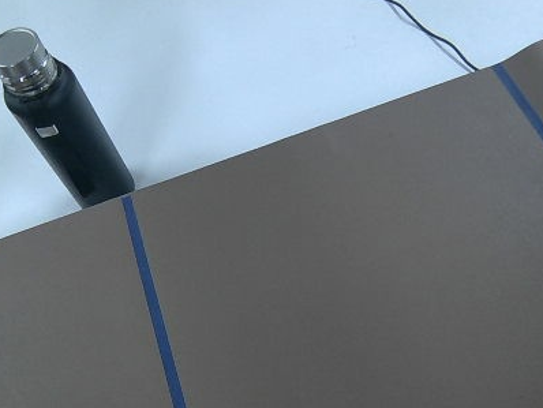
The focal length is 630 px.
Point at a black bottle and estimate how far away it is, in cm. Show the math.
Position in the image: (42, 94)
Opposite edges: (28, 134), (87, 100)
Size in pixels = √((87 − 28)² + (134 − 100)²) = 68 px
Physical size ≈ 6.5 cm
Depth = focal length × physical size ÷ size in pixels = 630 × 6.5 ÷ 68 = 60.2 cm
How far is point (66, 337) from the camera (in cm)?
56.6
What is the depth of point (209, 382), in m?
0.532
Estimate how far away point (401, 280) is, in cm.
55.4
